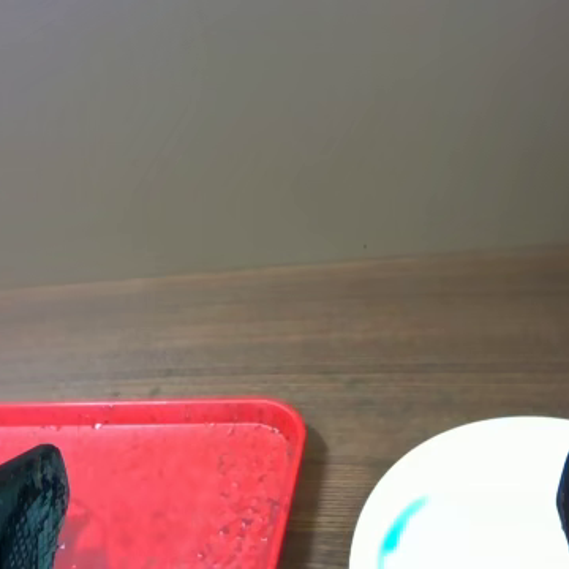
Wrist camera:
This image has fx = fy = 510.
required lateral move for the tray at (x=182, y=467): Left.
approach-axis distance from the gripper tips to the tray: 20 centimeters.
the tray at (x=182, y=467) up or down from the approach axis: Down.
